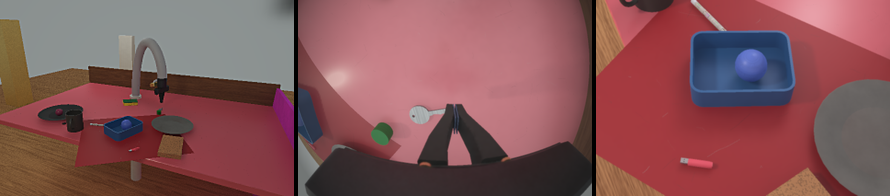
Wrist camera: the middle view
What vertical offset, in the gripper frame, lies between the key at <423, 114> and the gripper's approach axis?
Just 21 mm down.
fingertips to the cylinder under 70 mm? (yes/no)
no
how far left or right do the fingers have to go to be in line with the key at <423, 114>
Roughly 37 mm to the left.
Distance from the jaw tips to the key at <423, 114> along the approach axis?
That'd be 32 mm.
